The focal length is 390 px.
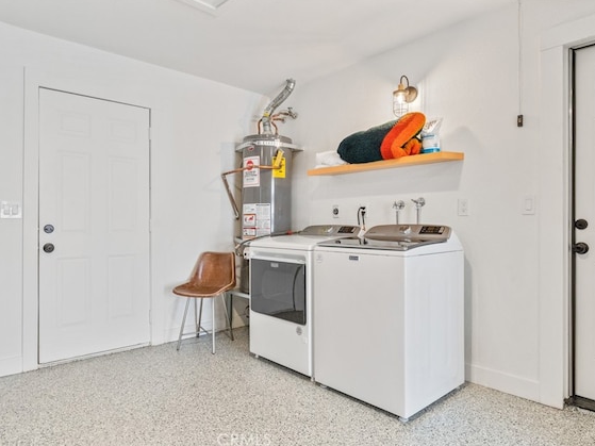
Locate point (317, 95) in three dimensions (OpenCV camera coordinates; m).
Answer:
(0.18, -1.16, 3.52)

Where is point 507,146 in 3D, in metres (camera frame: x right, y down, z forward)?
(1.25, -0.46, 2.31)

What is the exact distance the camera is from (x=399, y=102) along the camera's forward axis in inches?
109

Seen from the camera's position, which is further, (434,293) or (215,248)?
(215,248)

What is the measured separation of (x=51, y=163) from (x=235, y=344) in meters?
1.98

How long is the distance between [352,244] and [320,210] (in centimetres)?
116

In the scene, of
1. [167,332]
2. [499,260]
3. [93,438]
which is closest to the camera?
[93,438]

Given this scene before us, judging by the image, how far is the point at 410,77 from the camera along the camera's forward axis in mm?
2801

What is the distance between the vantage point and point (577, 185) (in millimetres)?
2164

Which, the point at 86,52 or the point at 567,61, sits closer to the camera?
the point at 567,61

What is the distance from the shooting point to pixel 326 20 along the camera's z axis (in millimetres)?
2528

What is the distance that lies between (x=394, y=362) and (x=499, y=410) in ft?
2.21

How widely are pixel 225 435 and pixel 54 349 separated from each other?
1682 millimetres

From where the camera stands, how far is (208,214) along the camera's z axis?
142 inches

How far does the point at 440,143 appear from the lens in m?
2.58

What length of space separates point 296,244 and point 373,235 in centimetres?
59

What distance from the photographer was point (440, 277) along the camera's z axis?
220cm

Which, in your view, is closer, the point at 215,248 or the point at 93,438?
the point at 93,438

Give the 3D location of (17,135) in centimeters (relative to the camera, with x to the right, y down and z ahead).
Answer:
(-192, -60, 263)

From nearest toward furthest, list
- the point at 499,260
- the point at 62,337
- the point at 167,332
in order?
1. the point at 499,260
2. the point at 62,337
3. the point at 167,332

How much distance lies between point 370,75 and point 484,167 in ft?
3.98

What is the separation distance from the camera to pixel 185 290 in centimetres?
314

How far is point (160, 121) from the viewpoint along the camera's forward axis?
330 centimetres
